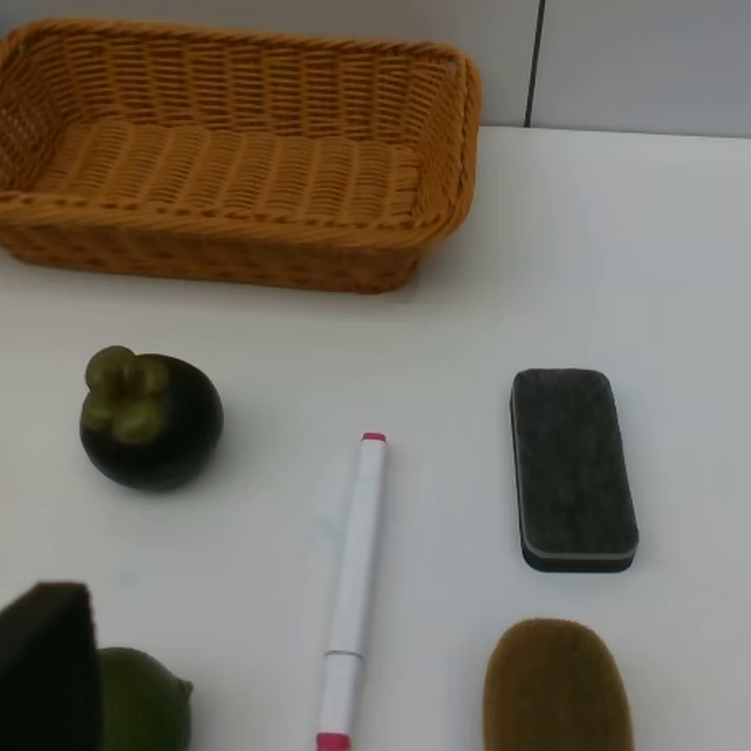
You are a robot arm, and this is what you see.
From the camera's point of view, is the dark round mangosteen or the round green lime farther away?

dark round mangosteen

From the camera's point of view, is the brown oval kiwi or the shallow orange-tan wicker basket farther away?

shallow orange-tan wicker basket

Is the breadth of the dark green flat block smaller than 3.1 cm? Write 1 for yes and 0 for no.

0

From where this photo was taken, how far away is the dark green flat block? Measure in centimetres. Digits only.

44.8

